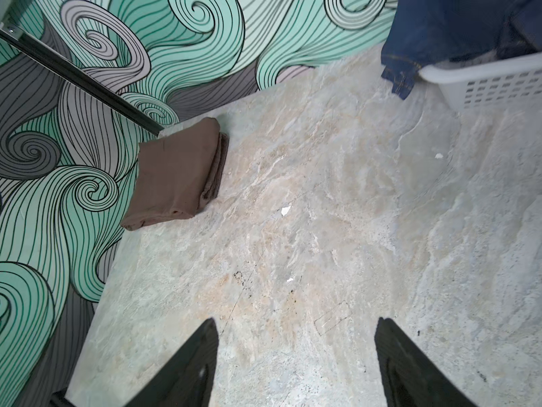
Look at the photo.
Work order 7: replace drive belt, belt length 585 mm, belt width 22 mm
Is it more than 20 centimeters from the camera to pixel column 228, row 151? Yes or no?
Yes.

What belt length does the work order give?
The belt length is 585 mm.

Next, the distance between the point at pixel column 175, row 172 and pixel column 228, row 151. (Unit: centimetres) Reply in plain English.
Straight line: 15.2 centimeters.

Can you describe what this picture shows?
A pale stone-patterned surface holds a folded brown cloth and a white basket with dark blue fabric in it, beside a backdrop of green, grey and white swirls, with two dark gripper fingers at the bottom.

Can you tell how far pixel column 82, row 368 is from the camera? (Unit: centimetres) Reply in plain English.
Roughly 60.0 centimeters from the viewpoint.

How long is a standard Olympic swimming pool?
A standard Olympic swimming pool is 50 metres long.

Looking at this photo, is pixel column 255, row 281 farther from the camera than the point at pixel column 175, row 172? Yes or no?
No.

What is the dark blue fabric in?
A white plastic basket

